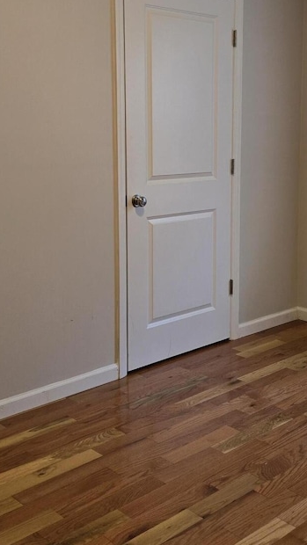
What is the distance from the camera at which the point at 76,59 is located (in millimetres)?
3013

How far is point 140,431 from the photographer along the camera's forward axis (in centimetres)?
291

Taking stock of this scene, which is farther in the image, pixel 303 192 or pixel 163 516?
pixel 303 192

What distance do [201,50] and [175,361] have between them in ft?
5.79

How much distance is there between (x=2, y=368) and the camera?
3.03 meters

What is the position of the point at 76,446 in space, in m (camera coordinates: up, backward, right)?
(-0.72, -2.78, -0.32)

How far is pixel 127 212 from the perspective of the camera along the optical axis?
3.36 m

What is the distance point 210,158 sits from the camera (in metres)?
3.73

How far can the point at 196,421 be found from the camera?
2.99 meters

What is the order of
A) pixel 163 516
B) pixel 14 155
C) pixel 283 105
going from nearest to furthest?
pixel 163 516 < pixel 14 155 < pixel 283 105

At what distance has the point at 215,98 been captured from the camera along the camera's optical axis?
3.67m

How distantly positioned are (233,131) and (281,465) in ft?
6.62

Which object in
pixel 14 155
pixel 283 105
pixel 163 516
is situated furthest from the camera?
pixel 283 105

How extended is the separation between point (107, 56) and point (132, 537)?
2.15m

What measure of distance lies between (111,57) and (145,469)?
1.92 meters

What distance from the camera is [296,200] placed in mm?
4366

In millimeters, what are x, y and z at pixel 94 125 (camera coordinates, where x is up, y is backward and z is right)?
(722, -3141, -288)

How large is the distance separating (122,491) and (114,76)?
1.92 meters

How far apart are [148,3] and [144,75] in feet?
1.19

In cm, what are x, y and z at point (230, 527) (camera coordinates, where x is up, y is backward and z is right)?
(-85, -221, 26)

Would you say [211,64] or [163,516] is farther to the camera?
[211,64]

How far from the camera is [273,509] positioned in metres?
2.31

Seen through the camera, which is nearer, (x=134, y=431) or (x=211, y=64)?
(x=134, y=431)
